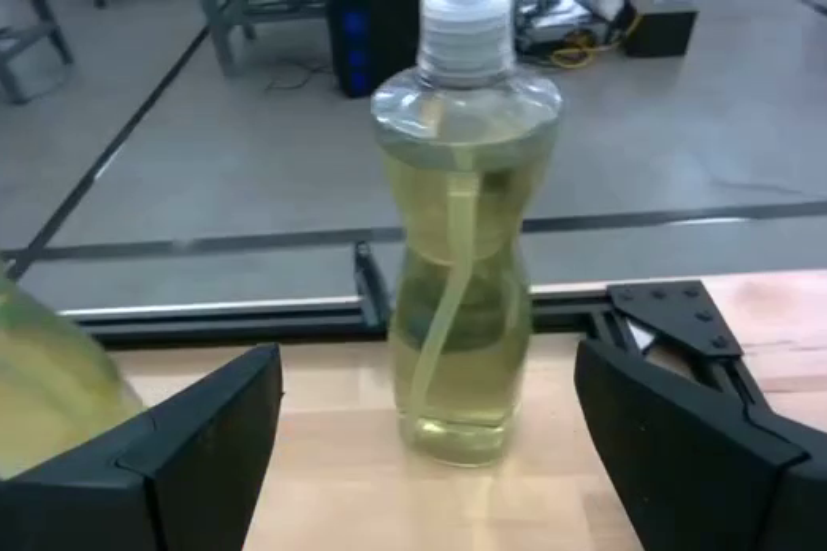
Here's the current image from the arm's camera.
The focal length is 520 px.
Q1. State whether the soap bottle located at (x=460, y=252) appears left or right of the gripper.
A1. right

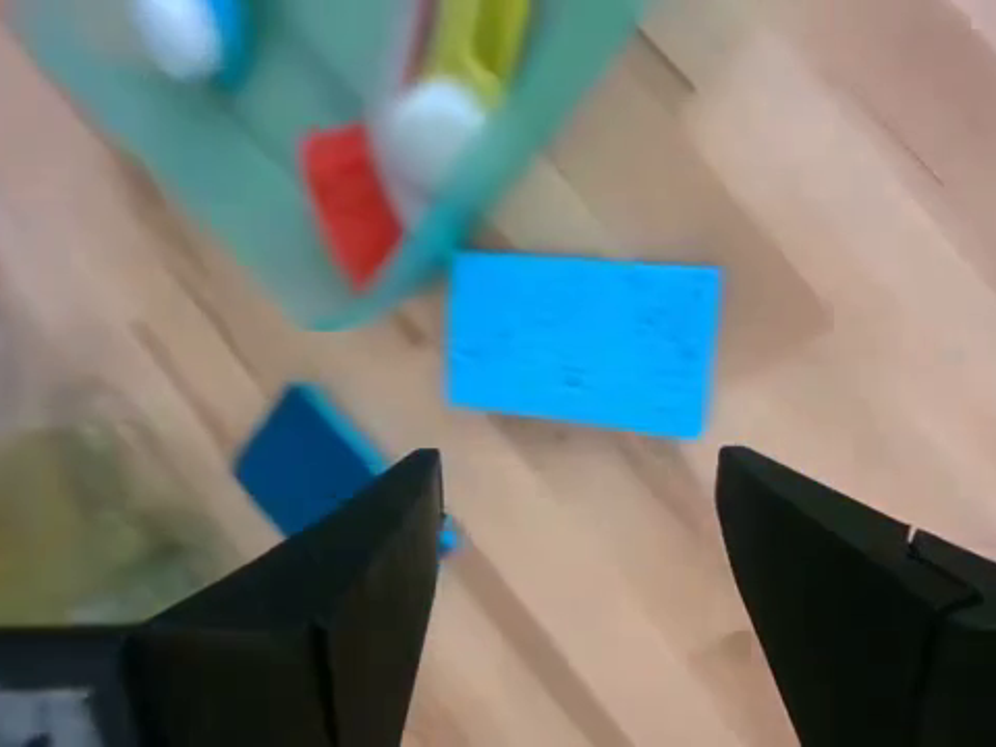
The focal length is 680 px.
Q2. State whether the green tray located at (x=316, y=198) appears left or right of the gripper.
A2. left

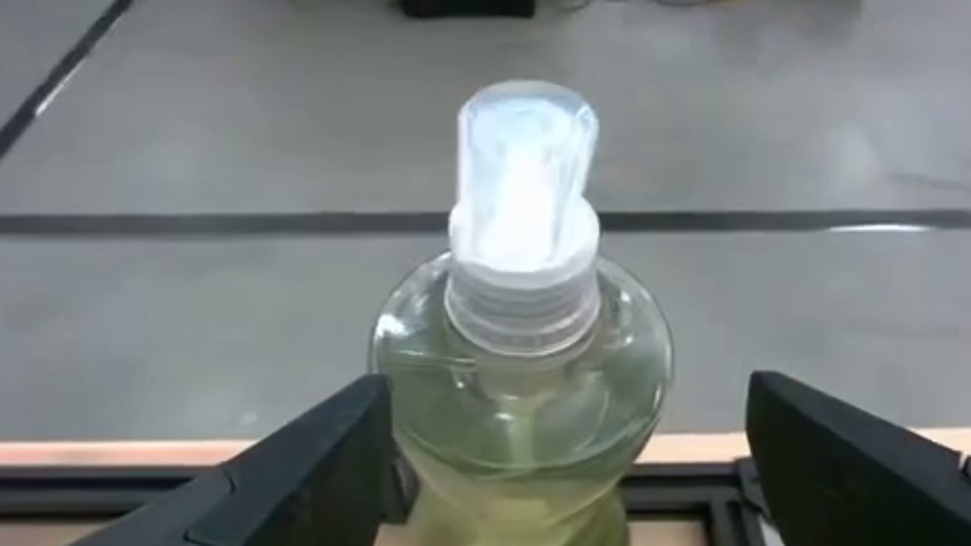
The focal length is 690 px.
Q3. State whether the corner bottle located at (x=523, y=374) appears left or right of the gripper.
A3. left

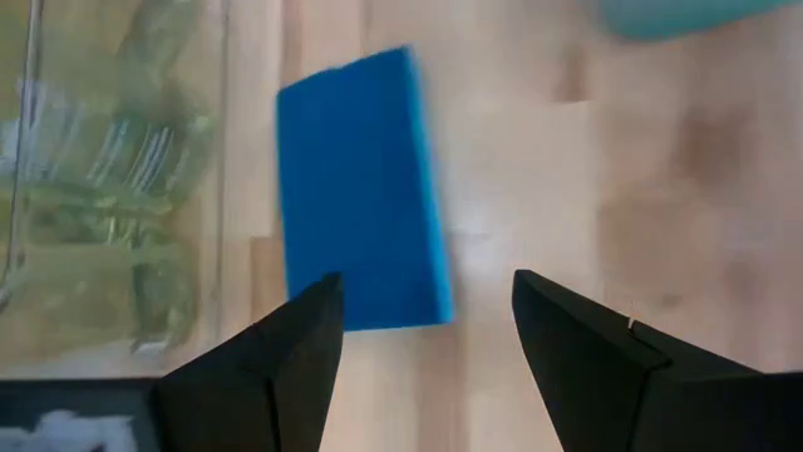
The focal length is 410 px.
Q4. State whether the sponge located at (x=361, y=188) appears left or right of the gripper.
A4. left

